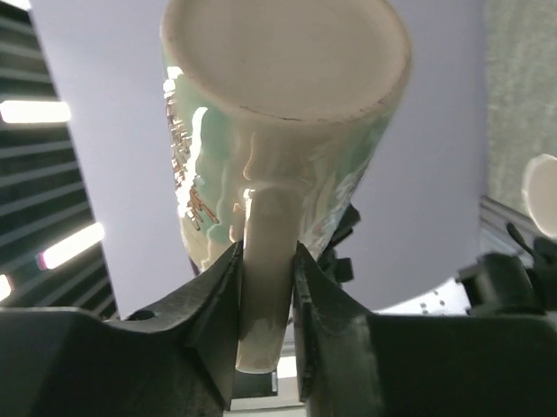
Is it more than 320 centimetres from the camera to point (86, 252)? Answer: Nope
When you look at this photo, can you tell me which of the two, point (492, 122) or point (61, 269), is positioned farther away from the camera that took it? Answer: point (61, 269)
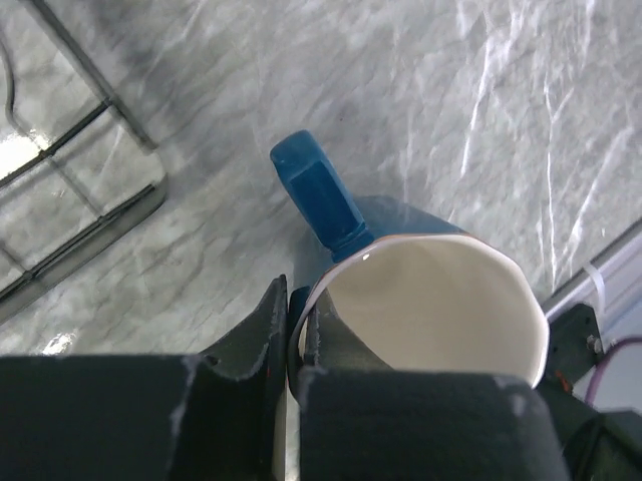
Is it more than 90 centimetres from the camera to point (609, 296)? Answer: Nope
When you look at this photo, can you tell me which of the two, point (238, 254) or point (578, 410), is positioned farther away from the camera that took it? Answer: point (578, 410)
